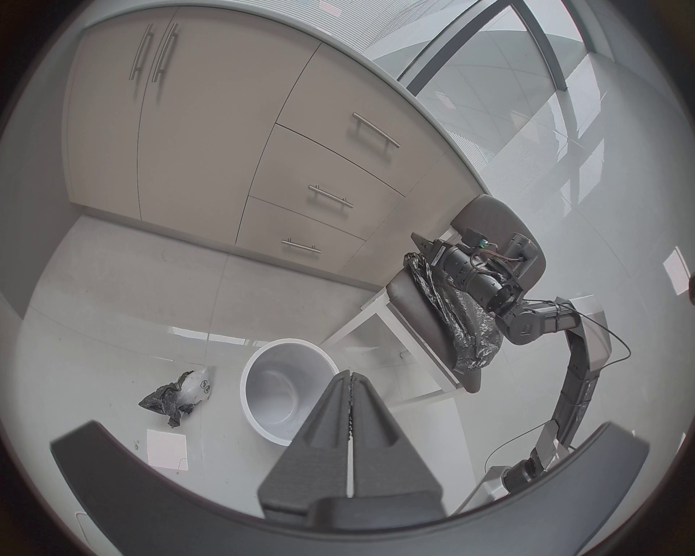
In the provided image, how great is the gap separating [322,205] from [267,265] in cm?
40.3

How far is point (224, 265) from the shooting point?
674 mm

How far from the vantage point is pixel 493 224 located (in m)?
0.53

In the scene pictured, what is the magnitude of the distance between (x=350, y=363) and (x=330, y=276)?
1.420 feet

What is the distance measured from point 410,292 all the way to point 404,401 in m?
0.40

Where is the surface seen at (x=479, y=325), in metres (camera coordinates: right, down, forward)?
(0.326, 0.115, 0.394)

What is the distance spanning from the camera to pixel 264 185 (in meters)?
0.48

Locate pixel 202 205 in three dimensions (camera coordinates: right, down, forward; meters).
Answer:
(-0.451, -0.228, 0.471)

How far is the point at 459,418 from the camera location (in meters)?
0.87

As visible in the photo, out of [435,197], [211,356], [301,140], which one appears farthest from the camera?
[435,197]

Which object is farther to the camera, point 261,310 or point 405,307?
point 261,310

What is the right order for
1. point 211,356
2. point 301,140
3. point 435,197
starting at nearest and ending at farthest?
point 301,140 → point 211,356 → point 435,197

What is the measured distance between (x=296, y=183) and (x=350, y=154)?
0.17m

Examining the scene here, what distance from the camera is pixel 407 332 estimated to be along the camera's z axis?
441 millimetres

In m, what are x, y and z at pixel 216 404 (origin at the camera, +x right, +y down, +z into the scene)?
(-0.373, 0.360, 0.398)

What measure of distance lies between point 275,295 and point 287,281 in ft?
0.33

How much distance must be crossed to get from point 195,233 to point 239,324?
363 millimetres

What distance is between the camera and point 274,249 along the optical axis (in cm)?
68.2

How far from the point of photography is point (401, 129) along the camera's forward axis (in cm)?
40.6

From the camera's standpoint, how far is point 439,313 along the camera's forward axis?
403 millimetres

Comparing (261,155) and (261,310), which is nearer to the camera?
(261,155)

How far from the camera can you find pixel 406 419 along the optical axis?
0.71m
